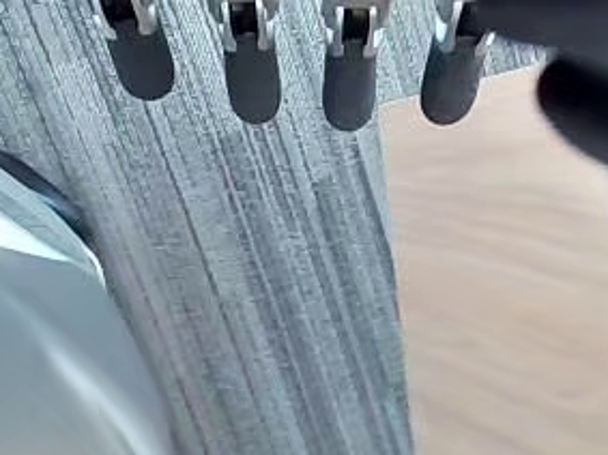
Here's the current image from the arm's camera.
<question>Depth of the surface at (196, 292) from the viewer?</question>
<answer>61.8 centimeters.</answer>
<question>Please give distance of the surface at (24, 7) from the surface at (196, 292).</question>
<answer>28.5 centimeters.</answer>
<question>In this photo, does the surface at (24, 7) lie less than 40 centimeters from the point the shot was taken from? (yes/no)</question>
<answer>No.</answer>
